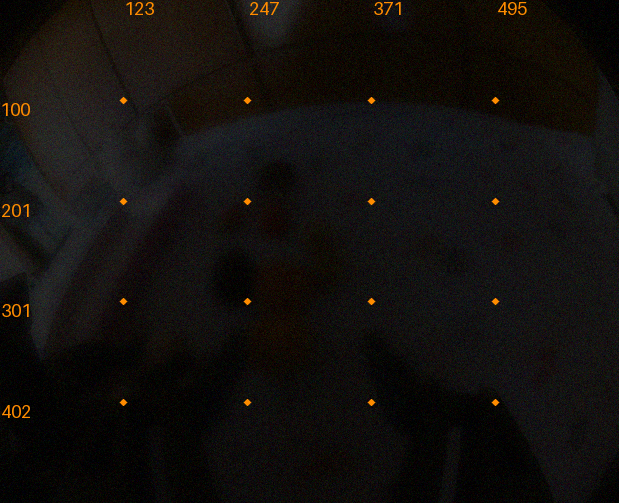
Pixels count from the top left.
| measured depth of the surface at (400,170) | 24.0 centimetres |
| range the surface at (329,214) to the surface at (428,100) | 33.0 centimetres |
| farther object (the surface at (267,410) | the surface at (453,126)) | the surface at (453,126) |
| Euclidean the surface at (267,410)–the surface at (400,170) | 26.6 centimetres |
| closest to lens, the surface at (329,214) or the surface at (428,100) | the surface at (329,214) |
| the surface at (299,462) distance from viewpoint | 10.3 centimetres |
